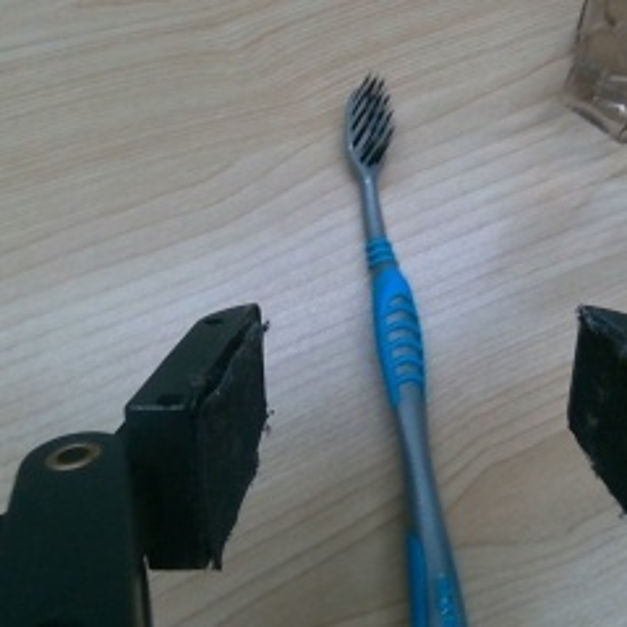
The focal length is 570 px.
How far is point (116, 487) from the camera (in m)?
0.062
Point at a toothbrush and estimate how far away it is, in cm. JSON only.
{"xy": [432, 573], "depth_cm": 13.1}
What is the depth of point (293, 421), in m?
0.154
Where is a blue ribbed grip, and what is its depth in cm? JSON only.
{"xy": [398, 333], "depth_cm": 15.1}
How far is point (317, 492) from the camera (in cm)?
14.6
